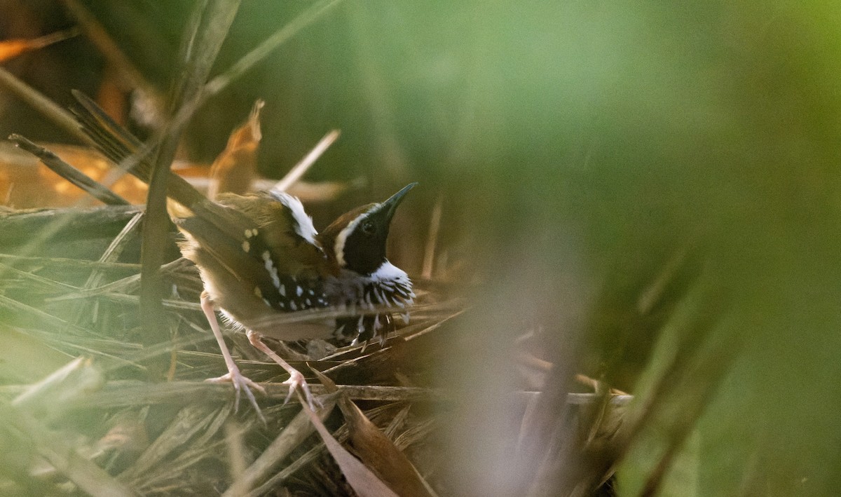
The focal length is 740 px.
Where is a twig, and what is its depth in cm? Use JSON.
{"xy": [70, 172], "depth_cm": 24.0}
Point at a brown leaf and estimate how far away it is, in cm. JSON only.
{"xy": [238, 158], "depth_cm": 24.3}
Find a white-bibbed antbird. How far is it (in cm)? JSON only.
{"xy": [275, 258], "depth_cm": 26.0}
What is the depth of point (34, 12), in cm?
22.7
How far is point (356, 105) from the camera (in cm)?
23.8
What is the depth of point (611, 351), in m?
0.232
